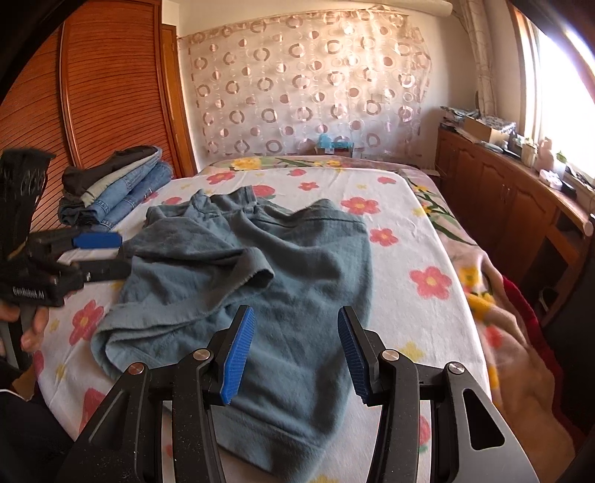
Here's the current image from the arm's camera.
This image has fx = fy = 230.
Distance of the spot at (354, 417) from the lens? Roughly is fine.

12 centimeters

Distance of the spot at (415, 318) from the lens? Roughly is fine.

16 centimeters

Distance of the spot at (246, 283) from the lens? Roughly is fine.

18 centimeters

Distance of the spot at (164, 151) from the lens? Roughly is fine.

115 centimeters

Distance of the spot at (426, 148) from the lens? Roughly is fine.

174 centimeters

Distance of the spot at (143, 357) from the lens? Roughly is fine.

14 centimeters

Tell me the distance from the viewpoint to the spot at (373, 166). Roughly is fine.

130 centimeters

